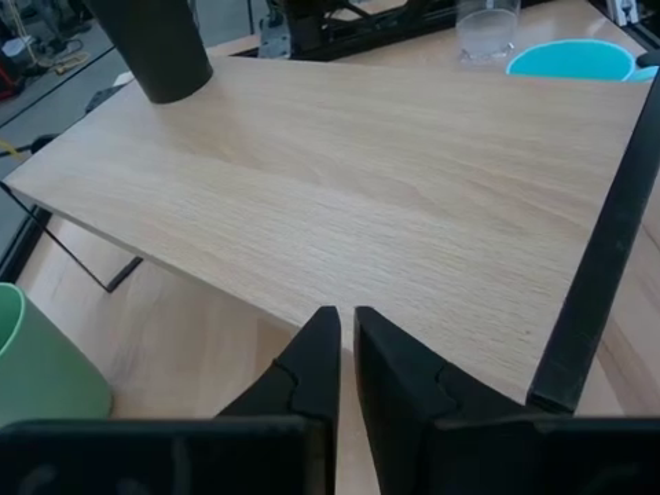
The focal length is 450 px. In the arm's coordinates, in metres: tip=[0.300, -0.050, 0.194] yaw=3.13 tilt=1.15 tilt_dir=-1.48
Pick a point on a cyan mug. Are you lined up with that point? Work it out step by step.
Cyan mug: at (578, 61)
Where the gripper would land, going straight down: (377, 425)
Offset right in the image ≈ 0.194 m
Offset up in the image ≈ 0.303 m
Image right, in the arm's axes = (cos(yaw), sin(yaw)) = (cos(3.13), sin(3.13)) = (-1.000, 0.012)
Image up, in the arm's axes = (-sin(yaw), cos(yaw)) = (-0.012, -1.000)
Move = offset right × image right + offset up × image up = 0.194 × (-1.000, 0.012) + 0.303 × (-0.012, -1.000) = (-0.198, -0.301) m
Goal = tip + move = (0.300, -0.050) + (-0.198, -0.301) = (0.102, -0.351) m
Length of the move = √((-0.198)² + (-0.301)²) = 0.360 m
Lined up (within 0.02 m)? 0.360 ≥ 0.02, so no
